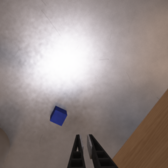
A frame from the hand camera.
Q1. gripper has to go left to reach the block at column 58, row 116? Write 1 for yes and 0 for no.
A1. 1

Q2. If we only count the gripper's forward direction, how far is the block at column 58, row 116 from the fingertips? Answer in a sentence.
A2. Along the tool axis, the block at column 58, row 116 sits beyond the tool tip by 0.058 m.

